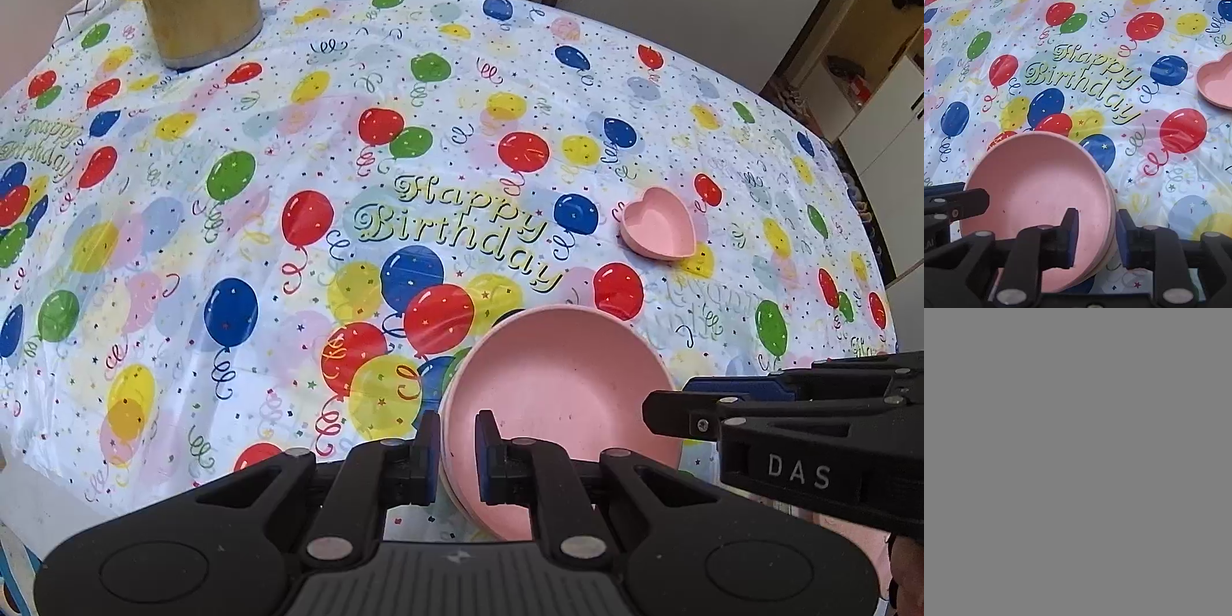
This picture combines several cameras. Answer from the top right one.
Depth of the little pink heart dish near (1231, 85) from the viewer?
It's 25.3 centimeters away.
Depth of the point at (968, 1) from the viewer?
It's 44.8 centimeters away.
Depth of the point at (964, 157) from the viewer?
It's 32.5 centimeters away.
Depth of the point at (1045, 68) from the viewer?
It's 33.3 centimeters away.
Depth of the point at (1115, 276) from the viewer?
It's 23.1 centimeters away.
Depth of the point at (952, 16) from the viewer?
It's 44.1 centimeters away.
